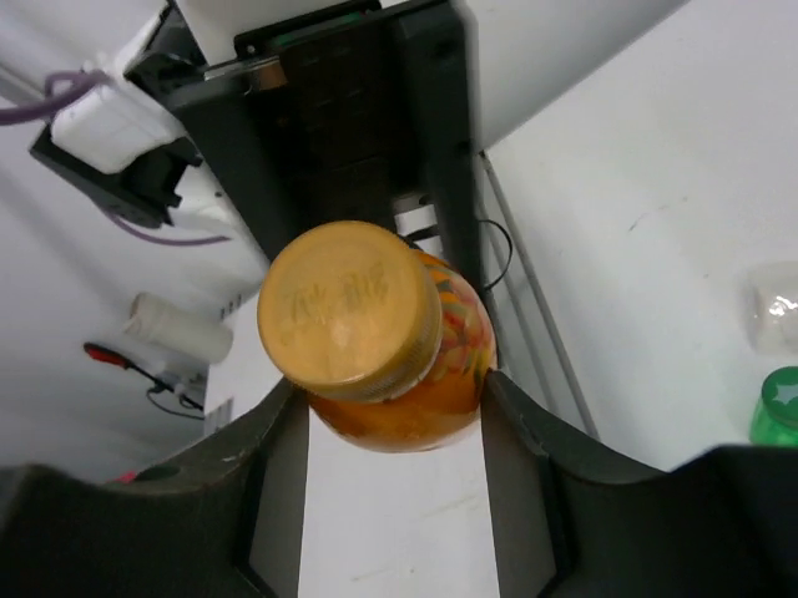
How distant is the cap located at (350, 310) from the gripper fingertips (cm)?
4.9
